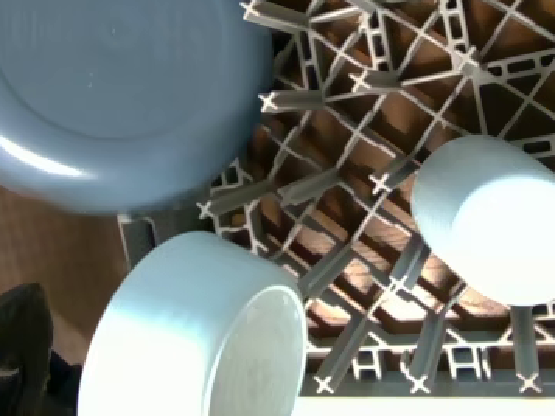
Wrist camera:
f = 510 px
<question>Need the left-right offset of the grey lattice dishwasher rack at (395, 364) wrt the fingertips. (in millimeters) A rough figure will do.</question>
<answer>Right by 54 millimetres.</answer>
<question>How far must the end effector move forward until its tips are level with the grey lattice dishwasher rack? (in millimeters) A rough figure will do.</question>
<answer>184 millimetres.</answer>
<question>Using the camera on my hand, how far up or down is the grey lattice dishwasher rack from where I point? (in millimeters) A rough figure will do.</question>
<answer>Down by 219 millimetres.</answer>
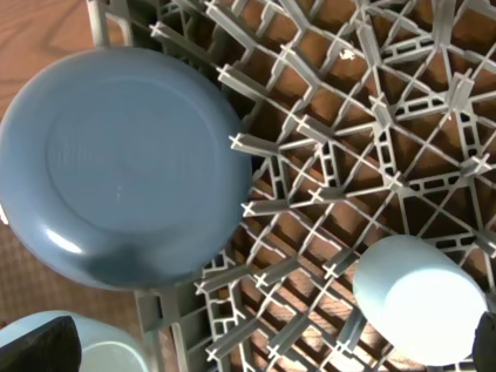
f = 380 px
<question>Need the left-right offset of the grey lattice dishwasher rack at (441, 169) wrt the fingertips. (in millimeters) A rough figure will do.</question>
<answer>Right by 131 millimetres.</answer>
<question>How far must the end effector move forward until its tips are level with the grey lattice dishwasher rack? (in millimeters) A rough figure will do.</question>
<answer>227 millimetres.</answer>
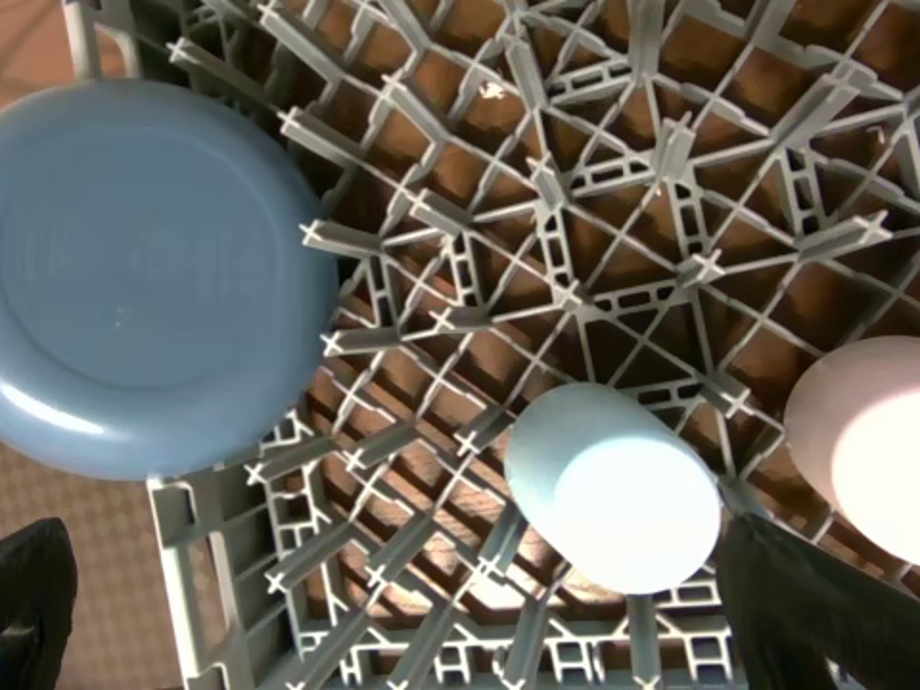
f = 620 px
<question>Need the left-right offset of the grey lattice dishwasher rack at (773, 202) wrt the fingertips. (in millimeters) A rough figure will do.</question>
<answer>Right by 176 millimetres.</answer>
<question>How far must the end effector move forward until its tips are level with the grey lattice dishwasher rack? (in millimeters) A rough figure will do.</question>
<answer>227 millimetres.</answer>
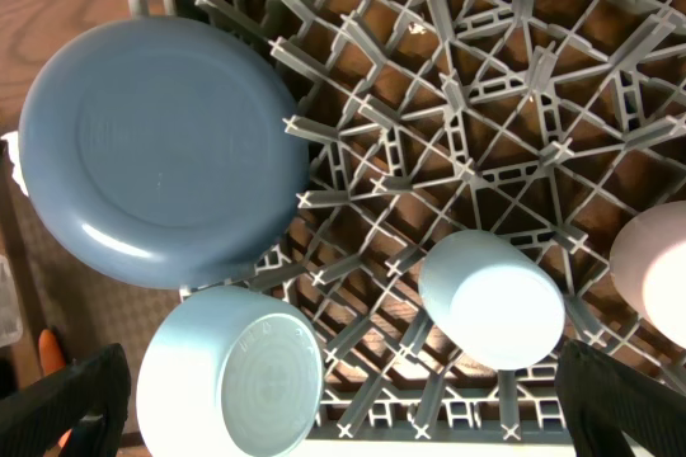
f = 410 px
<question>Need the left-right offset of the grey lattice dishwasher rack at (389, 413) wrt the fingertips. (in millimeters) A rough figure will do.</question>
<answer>Right by 36 millimetres.</answer>
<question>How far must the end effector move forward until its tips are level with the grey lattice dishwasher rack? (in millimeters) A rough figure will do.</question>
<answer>183 millimetres.</answer>
